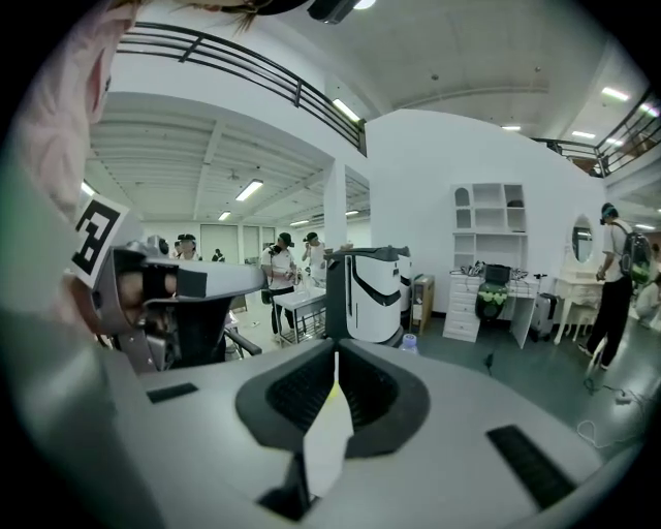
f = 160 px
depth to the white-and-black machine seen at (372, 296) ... 124.3 centimeters.
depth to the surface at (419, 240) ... 212.4 centimeters.
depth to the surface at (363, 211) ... 504.9 centimeters.
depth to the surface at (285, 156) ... 209.7 centimeters.
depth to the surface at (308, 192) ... 363.0 centimeters.
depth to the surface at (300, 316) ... 162.9 centimeters.
